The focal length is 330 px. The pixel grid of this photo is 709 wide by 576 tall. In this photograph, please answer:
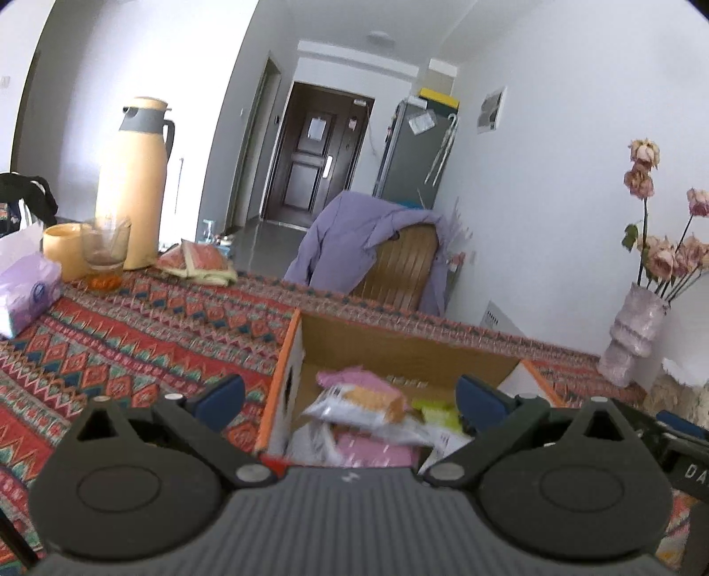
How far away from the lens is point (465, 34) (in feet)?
7.042

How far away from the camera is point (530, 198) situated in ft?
4.547

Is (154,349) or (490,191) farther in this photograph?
(490,191)

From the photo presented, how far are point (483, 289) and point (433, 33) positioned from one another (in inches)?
104.89

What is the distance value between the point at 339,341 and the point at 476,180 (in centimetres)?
207.2

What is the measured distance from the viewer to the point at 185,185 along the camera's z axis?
7.819 ft

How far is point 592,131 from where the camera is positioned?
932 mm

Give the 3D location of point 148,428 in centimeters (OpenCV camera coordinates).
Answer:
(-5.7, 3.7, 7.5)

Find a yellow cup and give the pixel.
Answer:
(62, 246)

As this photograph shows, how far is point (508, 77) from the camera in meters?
1.713

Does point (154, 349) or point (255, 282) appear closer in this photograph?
point (154, 349)

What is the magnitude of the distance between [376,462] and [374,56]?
4.664 meters

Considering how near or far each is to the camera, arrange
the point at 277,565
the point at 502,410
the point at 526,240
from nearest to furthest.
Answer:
the point at 277,565 < the point at 502,410 < the point at 526,240

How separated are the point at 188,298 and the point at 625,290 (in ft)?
3.667

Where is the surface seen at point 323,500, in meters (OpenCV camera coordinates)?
(-0.005, 0.036, 0.051)

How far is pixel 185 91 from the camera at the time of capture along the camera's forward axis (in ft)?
6.836

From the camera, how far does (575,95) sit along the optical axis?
1020 millimetres

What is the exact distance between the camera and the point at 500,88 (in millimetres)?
1816
